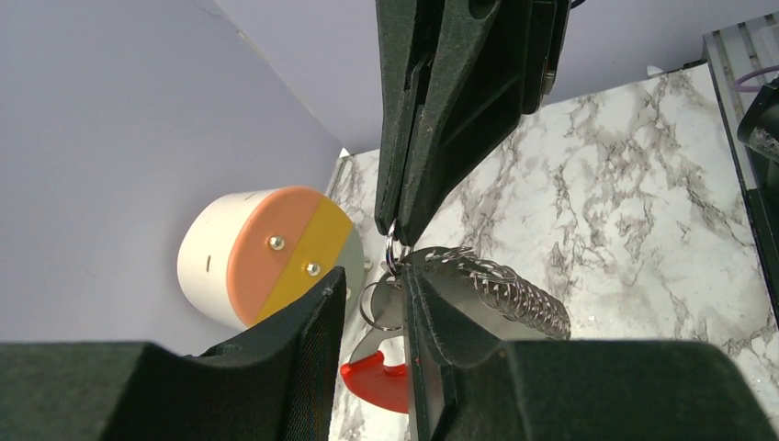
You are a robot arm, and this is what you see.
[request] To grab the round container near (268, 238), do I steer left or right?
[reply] Left
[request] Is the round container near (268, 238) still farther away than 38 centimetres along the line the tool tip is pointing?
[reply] No
